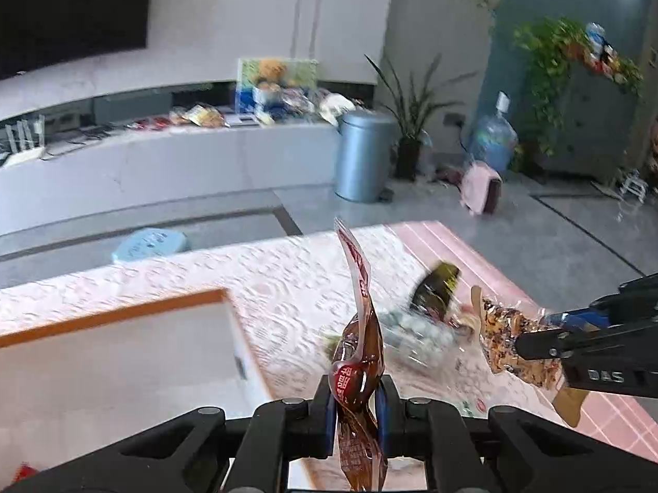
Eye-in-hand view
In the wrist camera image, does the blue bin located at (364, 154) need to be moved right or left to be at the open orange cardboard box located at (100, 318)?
Left.
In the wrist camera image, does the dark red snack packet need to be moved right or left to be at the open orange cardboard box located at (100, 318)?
Left.
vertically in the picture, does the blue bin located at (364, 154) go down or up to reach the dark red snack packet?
Down.
